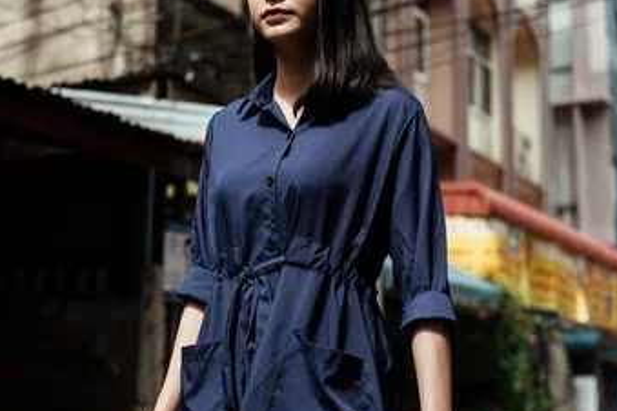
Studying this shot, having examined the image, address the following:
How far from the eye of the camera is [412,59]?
59.7 feet

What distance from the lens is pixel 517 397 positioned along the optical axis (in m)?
13.2

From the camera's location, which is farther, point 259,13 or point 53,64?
point 53,64

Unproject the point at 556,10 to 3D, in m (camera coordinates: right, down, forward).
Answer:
(5.60, -4.43, 26.94)

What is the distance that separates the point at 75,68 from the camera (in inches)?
492

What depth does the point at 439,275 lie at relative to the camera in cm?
201

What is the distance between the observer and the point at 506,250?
14.9 m

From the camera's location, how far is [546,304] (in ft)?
53.9

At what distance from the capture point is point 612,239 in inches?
1013

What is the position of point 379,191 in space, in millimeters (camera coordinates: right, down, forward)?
(120, -23, 2036)

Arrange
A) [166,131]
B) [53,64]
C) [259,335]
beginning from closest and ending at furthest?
[259,335], [166,131], [53,64]

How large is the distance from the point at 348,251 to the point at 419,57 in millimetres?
16832

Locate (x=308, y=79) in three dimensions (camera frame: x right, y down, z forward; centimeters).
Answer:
(0, -23, 218)

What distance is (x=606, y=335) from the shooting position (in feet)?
71.2

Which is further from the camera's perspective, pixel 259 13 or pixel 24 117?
pixel 24 117

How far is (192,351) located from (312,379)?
0.23 meters

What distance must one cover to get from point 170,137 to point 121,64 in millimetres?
3929

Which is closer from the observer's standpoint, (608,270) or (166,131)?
(166,131)

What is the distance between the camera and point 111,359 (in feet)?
31.3

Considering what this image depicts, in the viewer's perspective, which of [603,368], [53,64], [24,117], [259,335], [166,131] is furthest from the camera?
[603,368]

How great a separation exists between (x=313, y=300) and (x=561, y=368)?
1648 cm

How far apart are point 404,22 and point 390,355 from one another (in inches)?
649

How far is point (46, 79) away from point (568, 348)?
1198cm
